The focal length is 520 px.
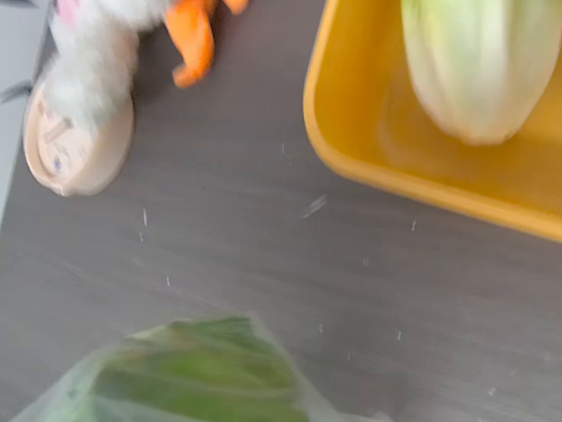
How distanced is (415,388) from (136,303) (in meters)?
0.279

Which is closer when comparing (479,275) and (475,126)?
(475,126)

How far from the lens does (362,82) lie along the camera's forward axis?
1.156 feet

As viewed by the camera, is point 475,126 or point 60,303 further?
point 60,303

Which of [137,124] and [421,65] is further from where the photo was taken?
[137,124]

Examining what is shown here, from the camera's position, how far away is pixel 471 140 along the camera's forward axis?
0.971 ft

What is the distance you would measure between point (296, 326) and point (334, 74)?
174 millimetres

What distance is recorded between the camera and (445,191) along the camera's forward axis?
27.6cm

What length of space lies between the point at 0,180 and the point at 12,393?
0.264m

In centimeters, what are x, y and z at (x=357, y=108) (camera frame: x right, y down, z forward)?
(5.3, -6.2, 35.1)

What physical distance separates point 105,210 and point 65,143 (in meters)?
0.073

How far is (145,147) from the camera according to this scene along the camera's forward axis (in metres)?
0.527

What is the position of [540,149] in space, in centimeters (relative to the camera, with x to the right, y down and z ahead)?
(15.9, -3.4, 30.7)

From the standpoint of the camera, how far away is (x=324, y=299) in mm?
385

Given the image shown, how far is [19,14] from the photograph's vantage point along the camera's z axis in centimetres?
71.4

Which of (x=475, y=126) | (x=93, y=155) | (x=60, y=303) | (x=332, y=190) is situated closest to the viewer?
(x=475, y=126)

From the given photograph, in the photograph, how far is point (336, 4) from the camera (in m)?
0.329

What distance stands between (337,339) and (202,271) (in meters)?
0.143

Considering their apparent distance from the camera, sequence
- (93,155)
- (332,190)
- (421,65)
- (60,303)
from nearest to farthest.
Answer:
1. (421,65)
2. (332,190)
3. (93,155)
4. (60,303)

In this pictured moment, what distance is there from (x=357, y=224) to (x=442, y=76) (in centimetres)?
12.8

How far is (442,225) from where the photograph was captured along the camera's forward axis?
1.125 feet

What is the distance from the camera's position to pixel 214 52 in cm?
49.2

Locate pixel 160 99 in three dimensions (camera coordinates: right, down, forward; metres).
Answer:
(-0.112, -0.097, 0.524)
